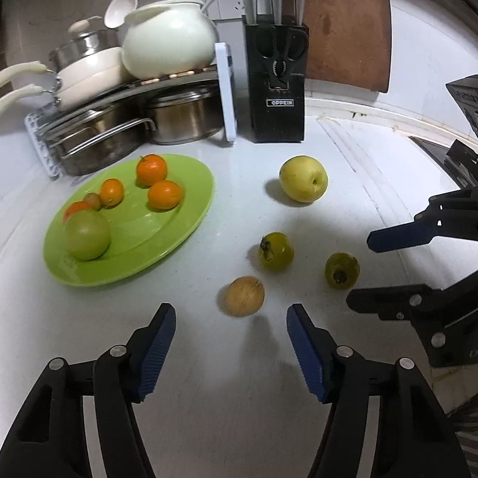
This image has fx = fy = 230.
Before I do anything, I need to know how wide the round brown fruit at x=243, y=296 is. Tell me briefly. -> About 29mm across.
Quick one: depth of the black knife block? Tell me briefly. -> Approximately 262mm.
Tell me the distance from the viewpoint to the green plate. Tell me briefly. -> It's roughly 174mm from the lens.
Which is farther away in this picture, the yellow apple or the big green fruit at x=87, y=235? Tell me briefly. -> The yellow apple is further away.
